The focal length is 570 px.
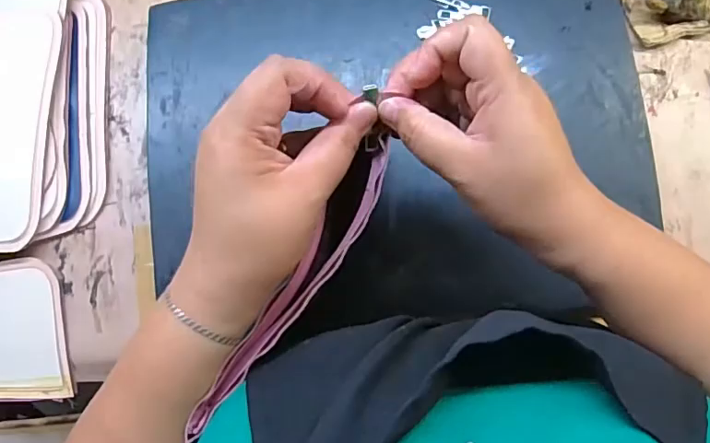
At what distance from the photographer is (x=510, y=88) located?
0.845 ft

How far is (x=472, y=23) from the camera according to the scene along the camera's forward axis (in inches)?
10.13

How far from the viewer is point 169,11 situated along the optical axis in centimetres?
45.8

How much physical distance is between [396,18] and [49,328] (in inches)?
15.61

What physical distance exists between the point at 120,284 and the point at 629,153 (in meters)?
0.431

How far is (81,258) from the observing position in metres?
0.458

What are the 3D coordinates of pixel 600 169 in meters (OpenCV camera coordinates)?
(0.191, -0.045, 0.417)

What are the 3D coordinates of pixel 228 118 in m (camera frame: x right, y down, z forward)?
(-0.059, -0.049, 0.260)

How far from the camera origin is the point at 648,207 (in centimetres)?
40.5

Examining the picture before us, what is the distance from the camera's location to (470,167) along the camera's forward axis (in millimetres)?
270

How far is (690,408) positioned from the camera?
0.222 metres

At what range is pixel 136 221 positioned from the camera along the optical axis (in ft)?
1.504

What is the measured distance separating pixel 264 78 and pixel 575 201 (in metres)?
0.161

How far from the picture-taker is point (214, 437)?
0.902 ft

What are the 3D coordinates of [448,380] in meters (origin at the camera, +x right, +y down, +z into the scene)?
(0.041, 0.069, 0.240)
